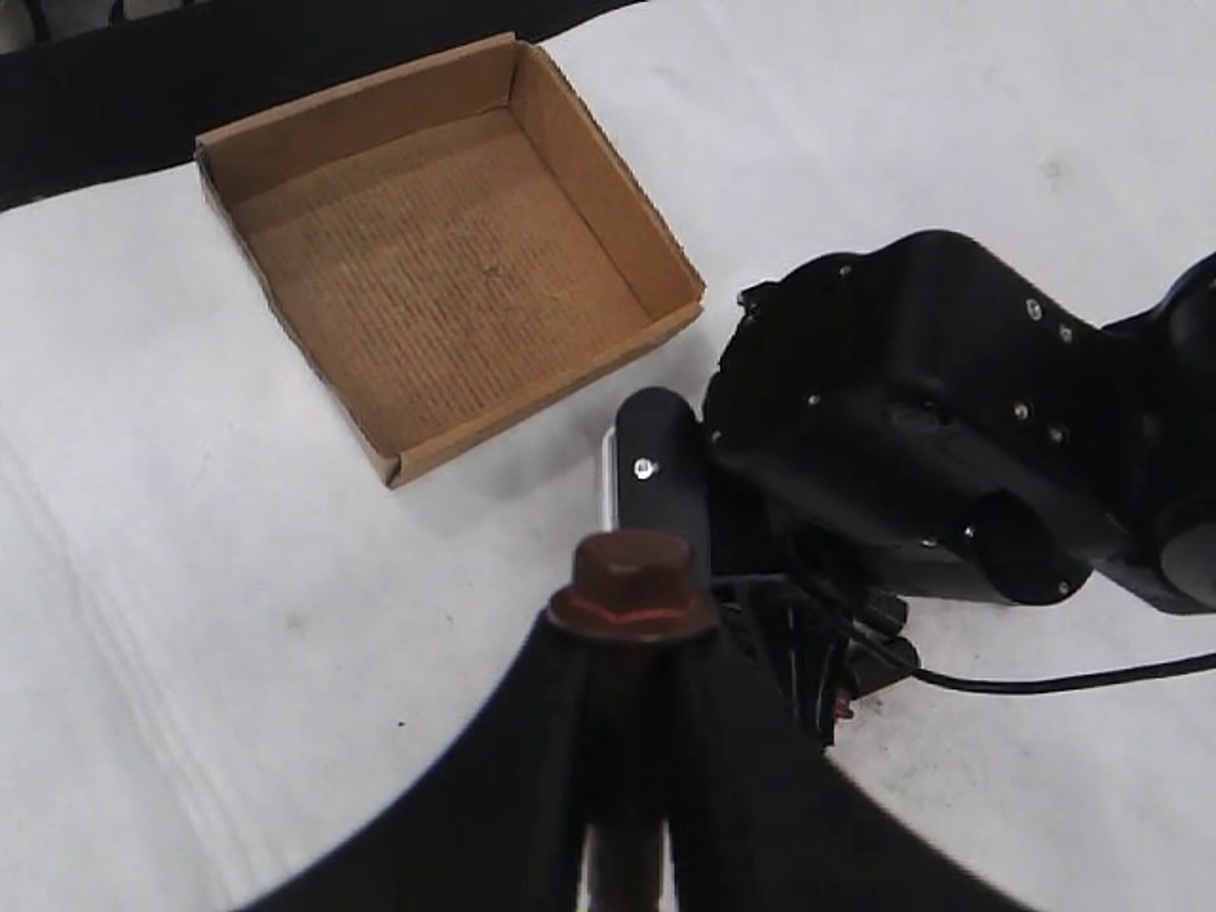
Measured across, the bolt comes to 16 mm.
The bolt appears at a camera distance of 105 mm.
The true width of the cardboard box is 164 mm.
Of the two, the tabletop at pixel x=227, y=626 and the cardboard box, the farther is the cardboard box.
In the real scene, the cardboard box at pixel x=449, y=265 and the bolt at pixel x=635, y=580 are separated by 336 mm, point to point.
